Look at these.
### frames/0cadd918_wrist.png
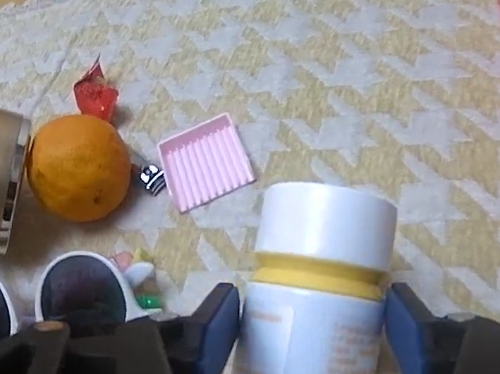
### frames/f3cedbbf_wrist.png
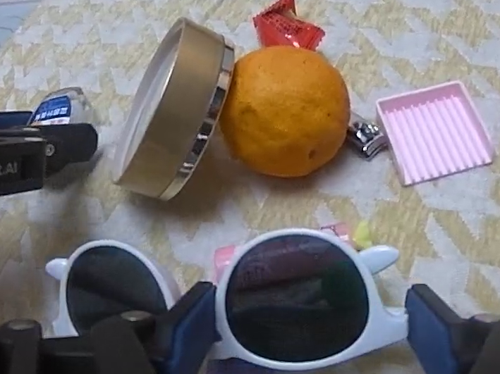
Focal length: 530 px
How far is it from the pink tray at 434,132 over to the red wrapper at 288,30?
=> 9.1 centimetres
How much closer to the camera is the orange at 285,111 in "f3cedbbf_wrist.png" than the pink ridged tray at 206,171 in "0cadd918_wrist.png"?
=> 6.9 centimetres
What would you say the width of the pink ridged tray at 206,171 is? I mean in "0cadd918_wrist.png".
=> 4.5 centimetres
